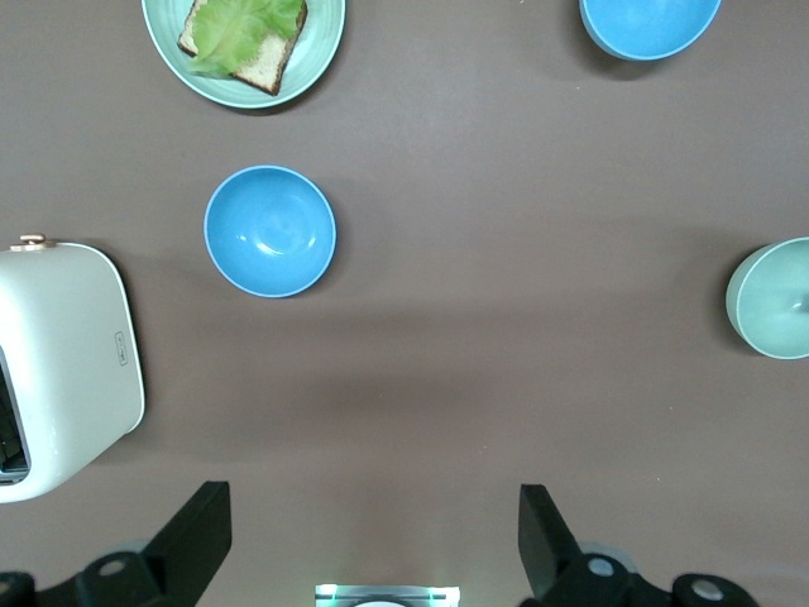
Please tell me if, in the camera image, the end effector must shift up or down to be aimed at the blue bowl at pixel [271, 230]. Reply in plain English.
=> It's up.
What is the distance that the fingertips are from the toaster? Reply in plain English.
=> 0.420 meters from the fingertips.
How far do I shift left or right to line up with the blue bowl at pixel [271, 230]? Reply in plain English.
=> 0.143 meters to the left, roughly.
tcp to the blue bowl at pixel [271, 230] along the approach axis, how far
Reply in plain English.
=> 0.390 meters in the pointing direction.
